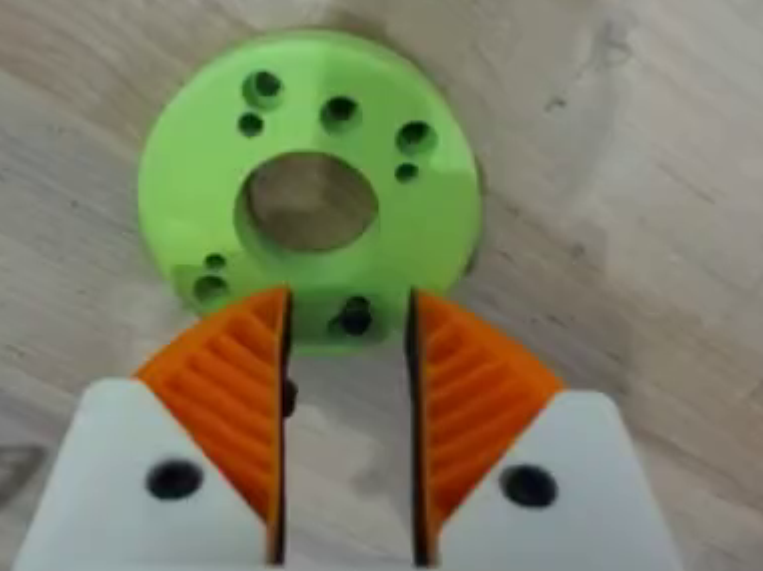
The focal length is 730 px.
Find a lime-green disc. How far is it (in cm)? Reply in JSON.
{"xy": [311, 93], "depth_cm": 17.8}
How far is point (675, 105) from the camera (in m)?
0.19
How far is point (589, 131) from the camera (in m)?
0.20
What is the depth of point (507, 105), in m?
0.19
